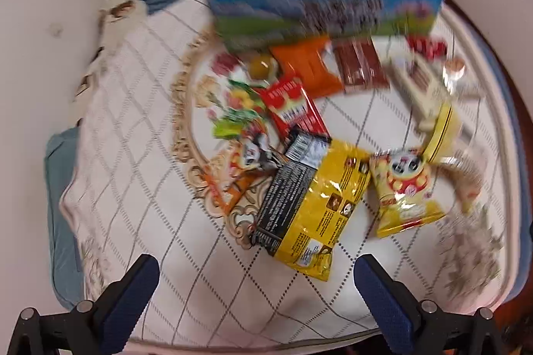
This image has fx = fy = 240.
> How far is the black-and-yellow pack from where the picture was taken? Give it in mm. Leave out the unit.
213
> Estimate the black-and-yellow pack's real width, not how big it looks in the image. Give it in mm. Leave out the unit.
80
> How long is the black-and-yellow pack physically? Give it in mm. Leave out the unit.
127
